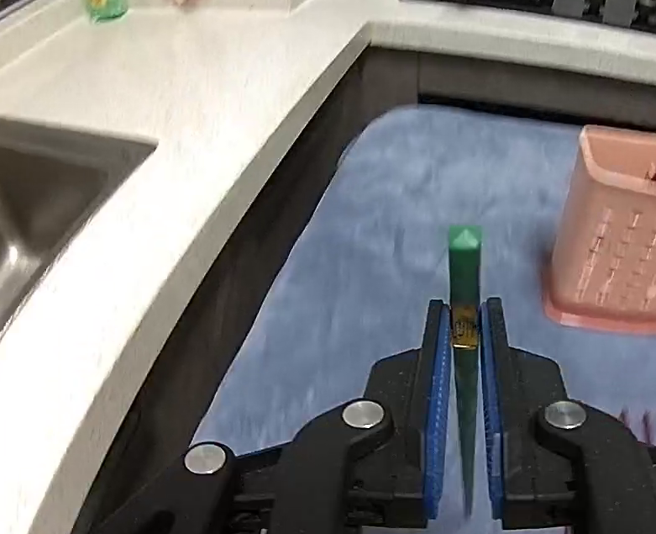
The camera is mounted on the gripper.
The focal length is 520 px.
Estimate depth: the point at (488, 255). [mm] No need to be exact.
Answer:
442 millimetres
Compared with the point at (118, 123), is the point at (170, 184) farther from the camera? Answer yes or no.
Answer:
no
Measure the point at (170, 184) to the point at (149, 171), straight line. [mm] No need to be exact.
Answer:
34 millimetres
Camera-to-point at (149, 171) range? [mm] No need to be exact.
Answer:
469 millimetres
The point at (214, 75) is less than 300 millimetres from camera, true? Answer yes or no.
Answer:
no
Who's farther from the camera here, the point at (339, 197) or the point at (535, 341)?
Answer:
the point at (339, 197)
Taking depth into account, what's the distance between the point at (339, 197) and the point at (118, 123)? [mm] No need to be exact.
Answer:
272 millimetres
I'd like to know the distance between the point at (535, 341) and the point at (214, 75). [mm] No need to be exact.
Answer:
481 millimetres
